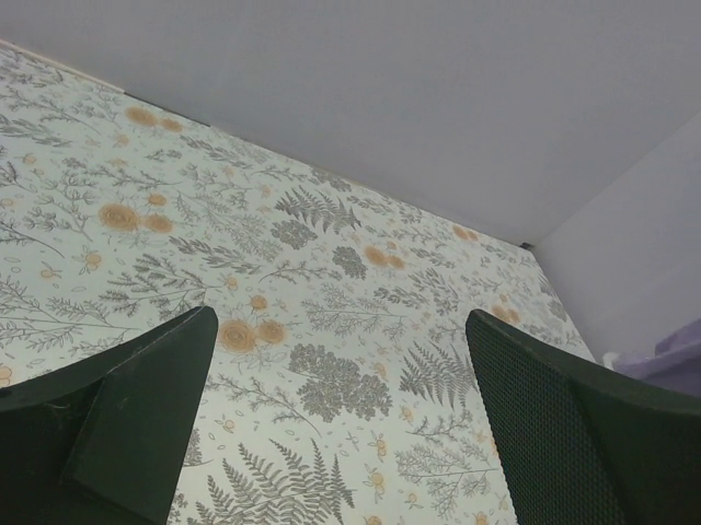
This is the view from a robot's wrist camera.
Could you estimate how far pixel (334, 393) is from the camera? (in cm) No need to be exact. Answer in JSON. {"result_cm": 46}
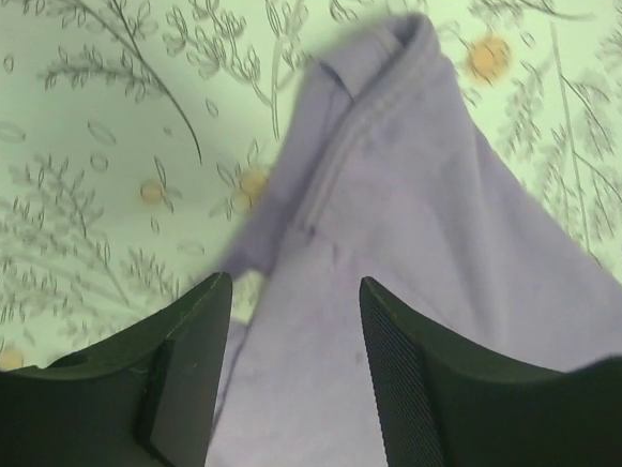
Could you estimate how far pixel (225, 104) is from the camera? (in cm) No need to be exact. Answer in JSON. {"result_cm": 17}
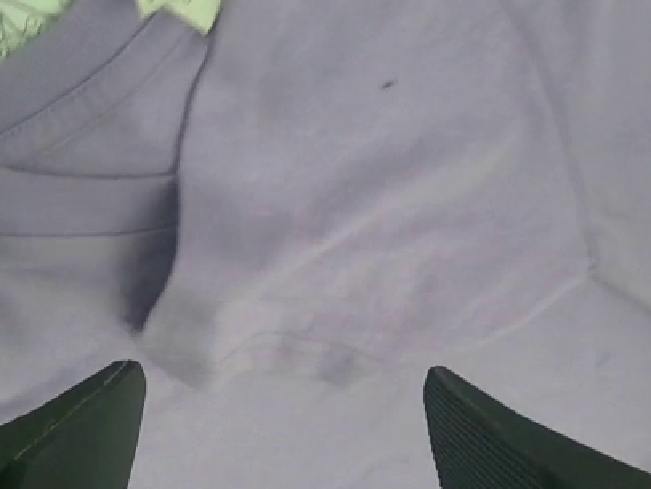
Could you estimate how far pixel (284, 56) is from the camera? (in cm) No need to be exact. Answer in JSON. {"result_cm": 19}
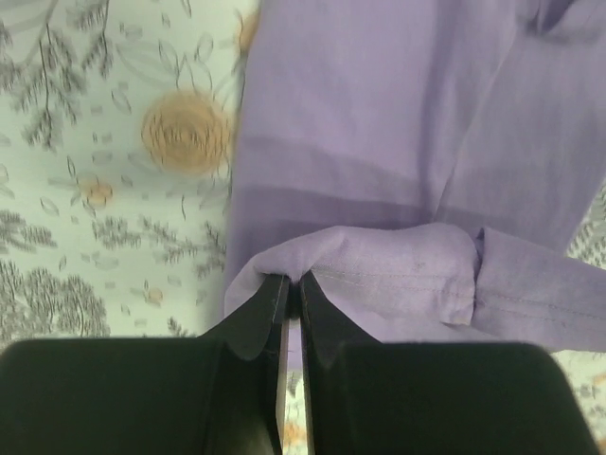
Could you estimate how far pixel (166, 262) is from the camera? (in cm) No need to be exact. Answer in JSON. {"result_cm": 20}
